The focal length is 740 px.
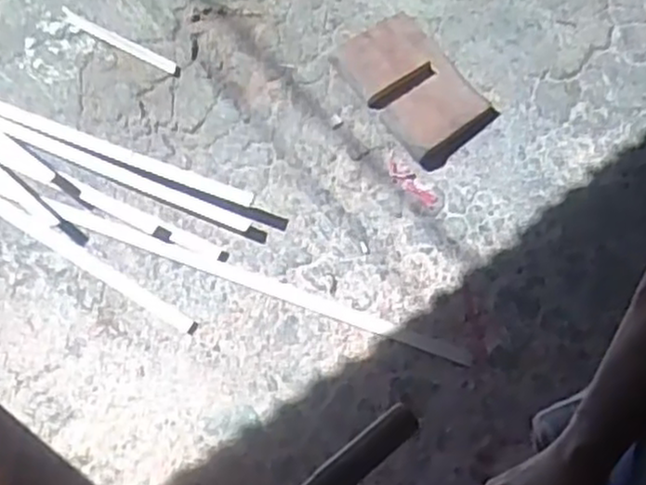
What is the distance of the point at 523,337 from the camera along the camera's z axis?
4.529 ft

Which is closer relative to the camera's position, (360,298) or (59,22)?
(360,298)

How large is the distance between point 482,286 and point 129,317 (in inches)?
26.98

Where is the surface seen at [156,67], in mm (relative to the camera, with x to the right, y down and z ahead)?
(-359, -377, 1632)

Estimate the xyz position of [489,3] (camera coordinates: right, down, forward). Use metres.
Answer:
(0.379, -0.541, 1.690)

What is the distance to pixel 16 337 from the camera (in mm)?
1414

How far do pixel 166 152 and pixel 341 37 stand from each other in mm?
467

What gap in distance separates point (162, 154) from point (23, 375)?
51.8cm

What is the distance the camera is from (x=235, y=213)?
146.5cm

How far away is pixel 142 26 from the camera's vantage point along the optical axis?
167.5 cm

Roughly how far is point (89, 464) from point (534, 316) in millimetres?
863

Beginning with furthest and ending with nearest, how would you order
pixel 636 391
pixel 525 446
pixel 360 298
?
pixel 360 298 → pixel 525 446 → pixel 636 391

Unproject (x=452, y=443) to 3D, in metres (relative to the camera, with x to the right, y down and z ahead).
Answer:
(0.237, 0.367, 1.328)

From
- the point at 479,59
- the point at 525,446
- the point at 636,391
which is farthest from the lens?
the point at 479,59

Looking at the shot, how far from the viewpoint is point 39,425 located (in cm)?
134.5

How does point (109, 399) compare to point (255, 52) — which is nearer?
point (109, 399)

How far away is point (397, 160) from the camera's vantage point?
153.3cm

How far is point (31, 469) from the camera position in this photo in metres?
1.29

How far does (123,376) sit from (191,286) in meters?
0.21

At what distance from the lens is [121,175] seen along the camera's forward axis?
150.7 centimetres

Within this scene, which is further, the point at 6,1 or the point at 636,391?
the point at 6,1

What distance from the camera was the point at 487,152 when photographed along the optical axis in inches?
60.48

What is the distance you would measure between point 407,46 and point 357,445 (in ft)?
3.83
